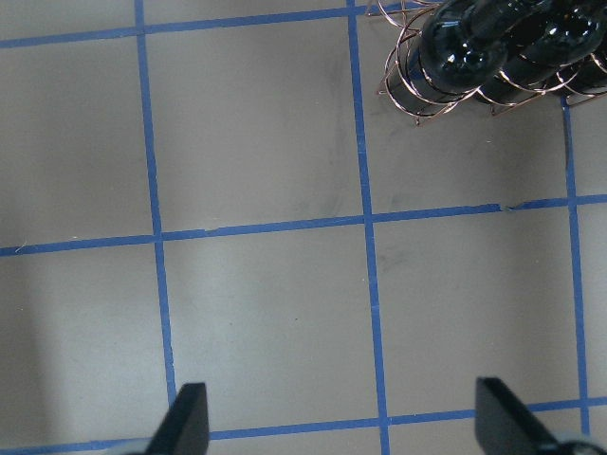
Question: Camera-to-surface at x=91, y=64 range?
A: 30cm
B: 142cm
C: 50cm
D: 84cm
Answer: C

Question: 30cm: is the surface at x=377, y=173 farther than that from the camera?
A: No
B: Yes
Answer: B

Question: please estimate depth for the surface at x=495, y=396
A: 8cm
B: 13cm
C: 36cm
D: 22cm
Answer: B

